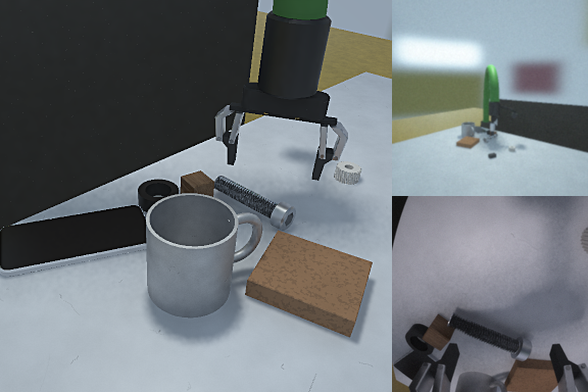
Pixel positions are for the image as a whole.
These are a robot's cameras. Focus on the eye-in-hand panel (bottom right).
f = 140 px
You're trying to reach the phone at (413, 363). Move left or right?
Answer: Left for the phone at (413, 363).
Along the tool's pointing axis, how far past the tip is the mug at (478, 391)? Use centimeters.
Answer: About 1.5 cm.
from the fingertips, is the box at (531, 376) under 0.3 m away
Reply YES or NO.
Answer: YES
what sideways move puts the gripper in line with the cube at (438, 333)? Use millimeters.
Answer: About 79 mm to the left.
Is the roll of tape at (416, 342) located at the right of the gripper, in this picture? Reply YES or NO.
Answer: NO
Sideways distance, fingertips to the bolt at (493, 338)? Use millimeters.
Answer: Roughly 14 mm to the left.
